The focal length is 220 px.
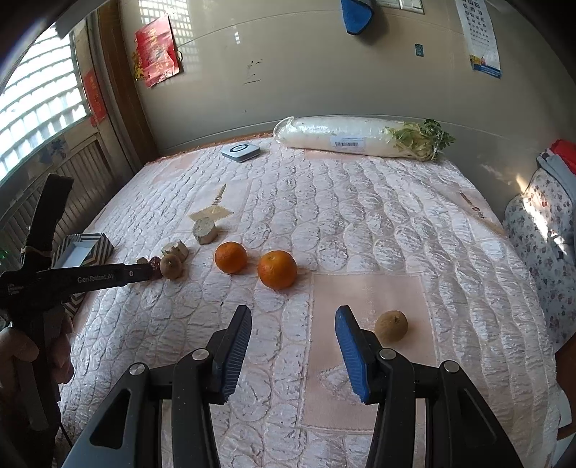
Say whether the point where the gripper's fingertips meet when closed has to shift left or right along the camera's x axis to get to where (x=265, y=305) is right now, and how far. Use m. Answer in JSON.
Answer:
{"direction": "left", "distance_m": 0.022}

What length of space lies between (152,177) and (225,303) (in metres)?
0.494

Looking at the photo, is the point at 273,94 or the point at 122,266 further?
the point at 273,94

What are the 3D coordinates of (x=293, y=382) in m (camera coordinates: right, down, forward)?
(0.003, 0.089, 0.138)

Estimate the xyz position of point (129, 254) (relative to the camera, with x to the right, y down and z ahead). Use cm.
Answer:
(-24.1, -0.2, 27.1)

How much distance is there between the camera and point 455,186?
261 millimetres

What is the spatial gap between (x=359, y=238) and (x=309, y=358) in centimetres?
13.2

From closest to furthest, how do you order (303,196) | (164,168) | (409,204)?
(409,204), (303,196), (164,168)

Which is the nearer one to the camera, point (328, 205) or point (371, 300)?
point (371, 300)

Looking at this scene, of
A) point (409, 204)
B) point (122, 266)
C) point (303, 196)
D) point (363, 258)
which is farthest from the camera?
point (303, 196)

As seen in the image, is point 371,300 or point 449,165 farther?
point 449,165

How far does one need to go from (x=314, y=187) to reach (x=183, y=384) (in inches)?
11.53

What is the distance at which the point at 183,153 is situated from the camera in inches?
22.11

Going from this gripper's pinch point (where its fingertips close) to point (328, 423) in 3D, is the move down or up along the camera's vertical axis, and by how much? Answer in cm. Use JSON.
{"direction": "down", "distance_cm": 7.5}

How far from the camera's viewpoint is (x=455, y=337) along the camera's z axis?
0.132 metres

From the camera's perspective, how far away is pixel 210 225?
25.6 centimetres

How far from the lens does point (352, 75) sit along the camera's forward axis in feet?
1.672

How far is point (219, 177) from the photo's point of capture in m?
0.383

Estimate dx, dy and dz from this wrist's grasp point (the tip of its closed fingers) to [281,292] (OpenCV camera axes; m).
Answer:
(-0.008, -0.004, 0.065)

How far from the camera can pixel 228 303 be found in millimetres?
194

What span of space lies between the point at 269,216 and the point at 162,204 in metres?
0.232

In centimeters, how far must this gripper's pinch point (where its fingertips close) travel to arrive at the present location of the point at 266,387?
6.1

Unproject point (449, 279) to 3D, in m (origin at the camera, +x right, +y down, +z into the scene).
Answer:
(0.150, 0.023, 0.167)

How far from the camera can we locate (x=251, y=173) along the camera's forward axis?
1.203ft

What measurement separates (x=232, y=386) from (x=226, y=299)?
0.131 m

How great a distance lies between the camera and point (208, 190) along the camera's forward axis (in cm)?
35.1

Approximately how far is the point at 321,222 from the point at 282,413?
19.5cm
